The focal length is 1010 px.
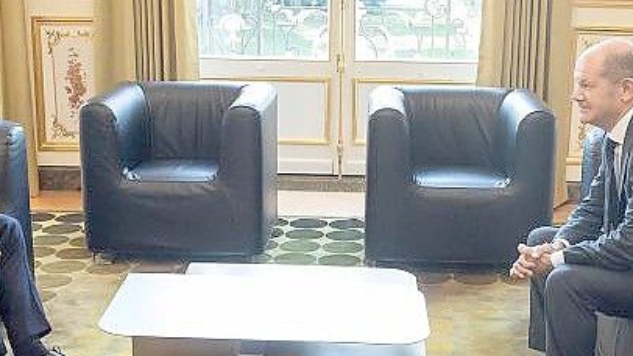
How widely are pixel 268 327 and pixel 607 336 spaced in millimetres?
1043

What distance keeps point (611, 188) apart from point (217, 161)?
1912mm

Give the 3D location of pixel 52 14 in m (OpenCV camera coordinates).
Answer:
(-1.37, -0.84, 5.19)

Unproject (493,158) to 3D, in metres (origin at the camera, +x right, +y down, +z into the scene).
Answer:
(0.75, -0.08, 4.36)

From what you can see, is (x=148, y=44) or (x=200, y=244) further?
(x=148, y=44)

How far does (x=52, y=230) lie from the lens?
460cm

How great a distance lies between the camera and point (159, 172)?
4131 millimetres

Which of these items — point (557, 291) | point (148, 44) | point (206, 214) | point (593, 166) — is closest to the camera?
point (557, 291)

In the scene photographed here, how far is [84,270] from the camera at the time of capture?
4.05m

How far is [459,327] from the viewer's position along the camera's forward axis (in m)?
3.58

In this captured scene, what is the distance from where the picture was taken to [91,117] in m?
4.00

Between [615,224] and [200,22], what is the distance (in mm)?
3047

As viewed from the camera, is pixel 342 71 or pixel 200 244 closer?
pixel 200 244

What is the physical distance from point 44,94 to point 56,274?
5.20ft

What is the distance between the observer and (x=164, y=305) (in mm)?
2846

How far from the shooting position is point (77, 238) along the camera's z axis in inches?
176

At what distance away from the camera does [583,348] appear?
8.90 feet

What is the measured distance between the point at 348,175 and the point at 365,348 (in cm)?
264

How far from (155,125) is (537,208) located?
1.68 meters

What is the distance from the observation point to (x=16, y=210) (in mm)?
3486

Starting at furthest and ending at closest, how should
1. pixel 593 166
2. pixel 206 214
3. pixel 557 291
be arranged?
pixel 206 214
pixel 593 166
pixel 557 291

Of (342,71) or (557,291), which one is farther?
(342,71)

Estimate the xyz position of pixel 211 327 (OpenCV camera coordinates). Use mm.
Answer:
(-279, 395, 2680)
